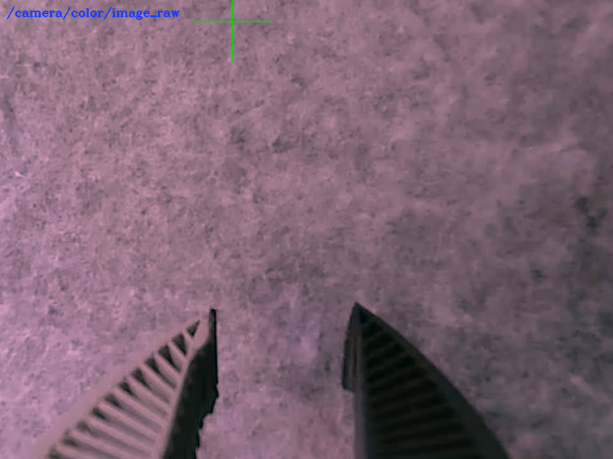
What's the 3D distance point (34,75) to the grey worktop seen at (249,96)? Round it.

2 in

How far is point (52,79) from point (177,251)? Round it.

2 in

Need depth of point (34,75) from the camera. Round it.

5 in

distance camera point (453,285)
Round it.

5 in

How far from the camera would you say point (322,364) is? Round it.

5 in

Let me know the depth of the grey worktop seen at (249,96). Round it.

5 in

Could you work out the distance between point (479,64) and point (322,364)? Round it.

3 in

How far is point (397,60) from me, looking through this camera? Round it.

5 in

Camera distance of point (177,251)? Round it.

5 in

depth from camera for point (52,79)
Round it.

5 in

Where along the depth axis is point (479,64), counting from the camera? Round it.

5 in

